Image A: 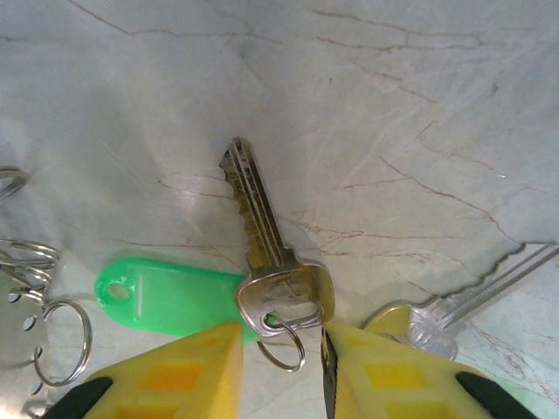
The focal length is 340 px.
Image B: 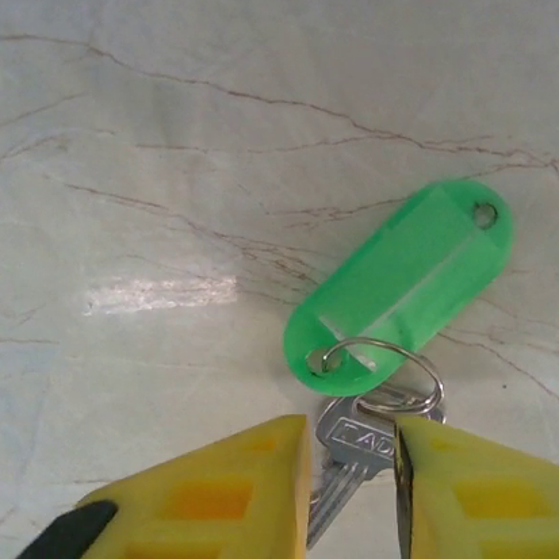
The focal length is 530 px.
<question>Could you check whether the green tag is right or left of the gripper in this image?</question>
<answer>right</answer>
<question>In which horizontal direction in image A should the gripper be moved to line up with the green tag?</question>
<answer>left</answer>
